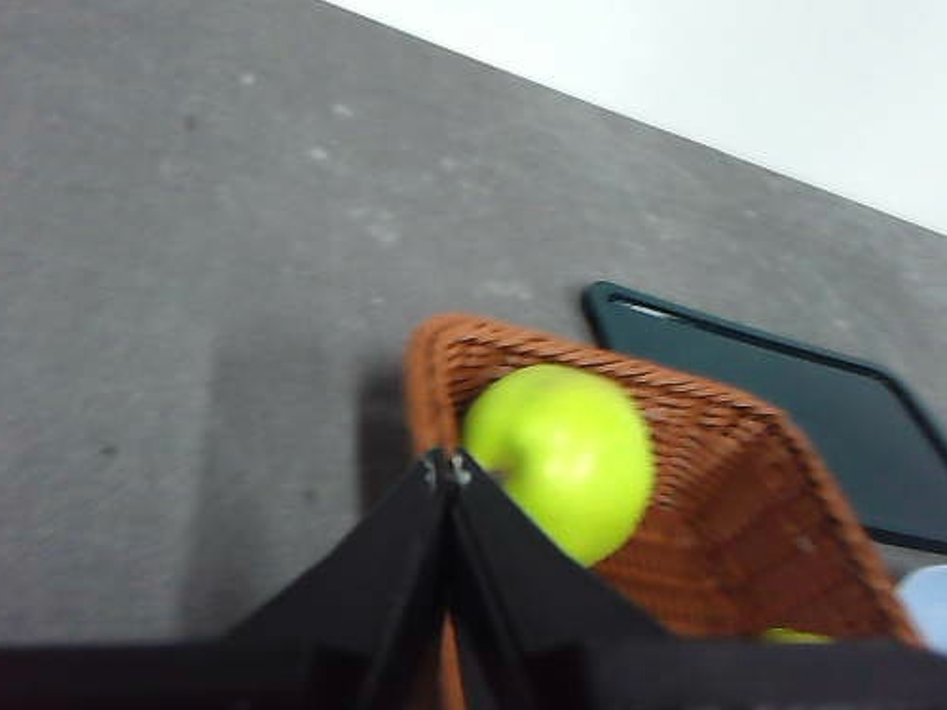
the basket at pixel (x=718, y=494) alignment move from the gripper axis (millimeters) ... 121 to the right, 146 down
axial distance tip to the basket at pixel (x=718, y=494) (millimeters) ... 230
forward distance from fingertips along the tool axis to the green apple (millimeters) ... 140
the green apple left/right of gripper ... right
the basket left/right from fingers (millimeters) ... 121 to the right
